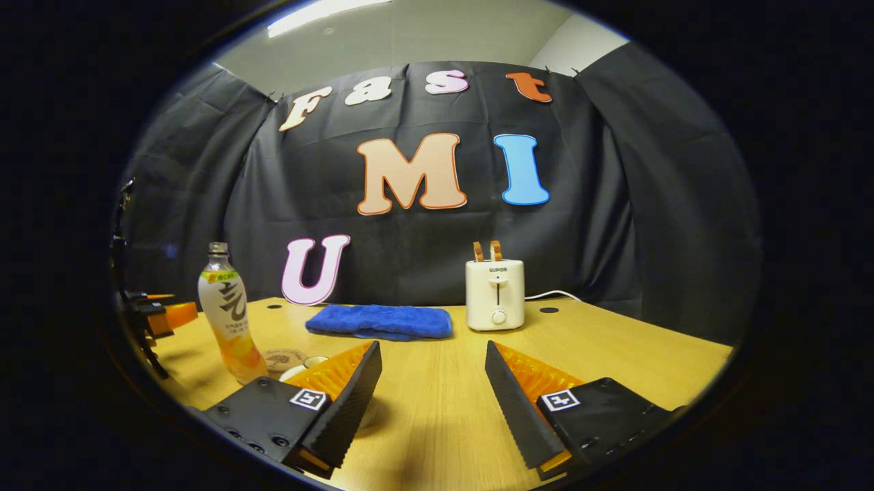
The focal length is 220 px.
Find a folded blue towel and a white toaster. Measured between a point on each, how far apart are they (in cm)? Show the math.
Folded blue towel: pixel (379, 320), depth ≈ 45.5 cm
White toaster: pixel (494, 294), depth ≈ 46.2 cm
Difference in the image plane ≈ 26.7 cm
Depth difference = 46.2 − 45.5 = 0.7 cm
Straight-line distance = √(difference in the image plane² + depth difference²) = √(26.7² + 0.7²) = 26.7 cm
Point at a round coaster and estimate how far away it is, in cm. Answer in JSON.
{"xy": [285, 357], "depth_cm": 28.0}
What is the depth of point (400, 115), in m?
0.725
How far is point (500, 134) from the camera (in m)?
0.696
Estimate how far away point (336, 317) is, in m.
0.482
